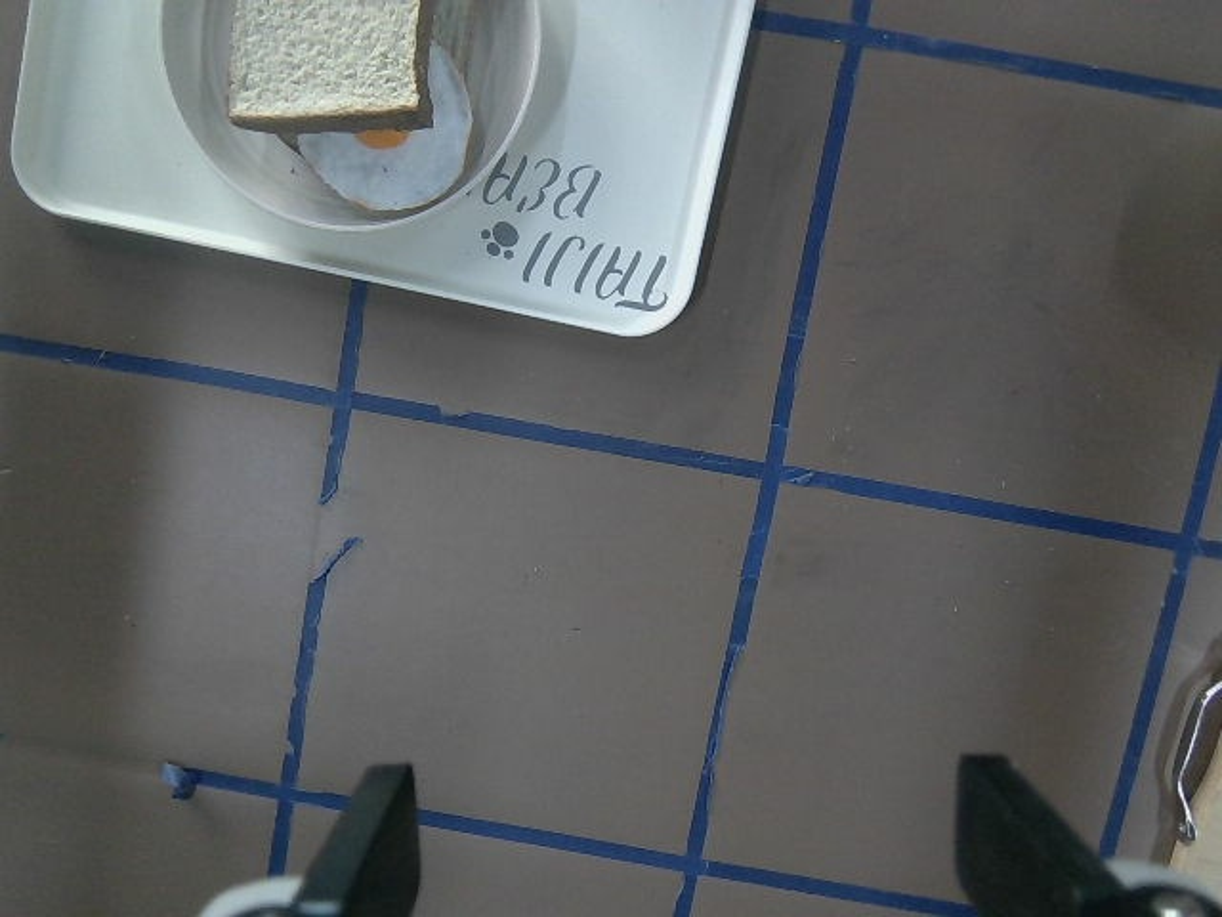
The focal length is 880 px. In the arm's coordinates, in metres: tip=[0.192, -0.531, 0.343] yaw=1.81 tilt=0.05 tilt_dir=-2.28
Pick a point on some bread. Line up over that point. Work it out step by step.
Bread: at (316, 65)
Spot straight below the gripper: (657, 531)
Offset right in the image ≈ -0.158 m
Offset up in the image ≈ 0.231 m
Image right, in the arm's axes = (cos(yaw), sin(yaw)) = (cos(1.81), sin(1.81)) = (-0.237, 0.972)
Image up, in the arm's axes = (-sin(yaw), cos(yaw)) = (-0.972, -0.237)
Move = offset right · image right + offset up · image up = -0.158 · (-0.237, 0.972) + 0.231 · (-0.972, -0.237) = (-0.187, -0.208) m
New position = tip + move = (0.192, -0.531) + (-0.187, -0.208) = (0.005, -0.739) m
Length of the move = √((-0.187)² + (-0.208)²) = 0.280 m
Lined up before moving (within 0.02 m)? 0.280 ≥ 0.02, so no
